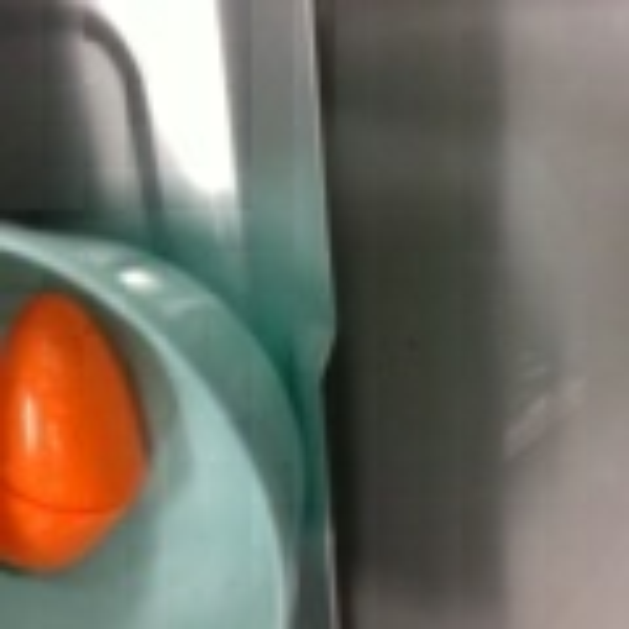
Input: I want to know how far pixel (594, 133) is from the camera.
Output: 21.5 cm
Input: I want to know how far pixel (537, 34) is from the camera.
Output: 21.3 cm
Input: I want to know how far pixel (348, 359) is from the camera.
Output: 26.8 cm
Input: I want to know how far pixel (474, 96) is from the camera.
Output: 22.5 cm
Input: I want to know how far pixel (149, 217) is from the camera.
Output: 20.1 cm
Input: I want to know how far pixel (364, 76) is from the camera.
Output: 23.5 cm
